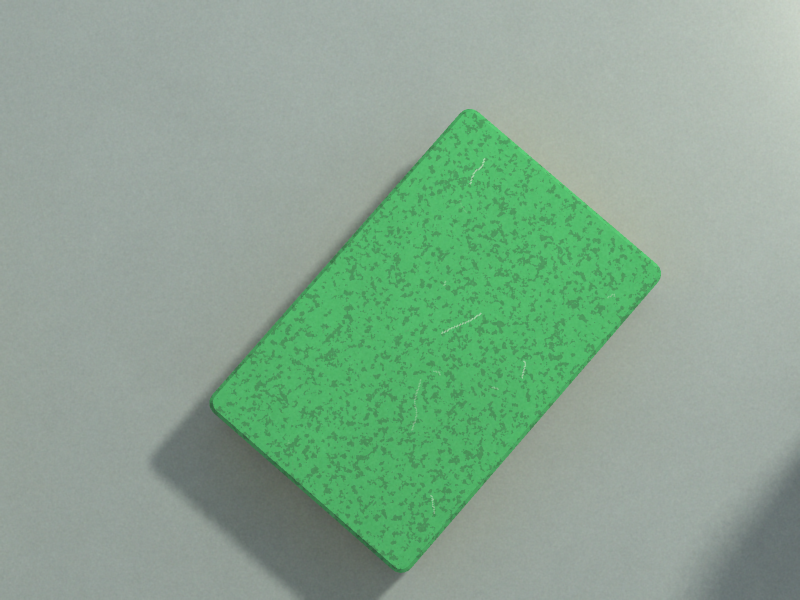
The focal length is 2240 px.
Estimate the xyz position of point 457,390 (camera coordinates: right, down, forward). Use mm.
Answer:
(16, 25, 610)

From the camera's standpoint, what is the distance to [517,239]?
2.015 feet

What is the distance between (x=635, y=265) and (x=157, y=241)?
13.8 centimetres

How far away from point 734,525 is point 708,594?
0.068 feet

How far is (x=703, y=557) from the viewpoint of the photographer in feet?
2.08

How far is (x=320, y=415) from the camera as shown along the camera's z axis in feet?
2.00

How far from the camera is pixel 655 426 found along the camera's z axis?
0.64m

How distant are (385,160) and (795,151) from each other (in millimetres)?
118

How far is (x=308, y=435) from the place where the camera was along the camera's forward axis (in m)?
0.61

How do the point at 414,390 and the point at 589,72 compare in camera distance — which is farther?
the point at 589,72

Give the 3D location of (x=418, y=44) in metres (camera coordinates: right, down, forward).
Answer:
(0.005, -0.074, 0.651)

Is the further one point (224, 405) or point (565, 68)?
point (565, 68)

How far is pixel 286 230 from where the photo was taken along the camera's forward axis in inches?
25.39

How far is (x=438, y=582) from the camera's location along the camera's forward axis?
0.63 meters

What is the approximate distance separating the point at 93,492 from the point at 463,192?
13.6 centimetres

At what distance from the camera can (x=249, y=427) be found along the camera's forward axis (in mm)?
609
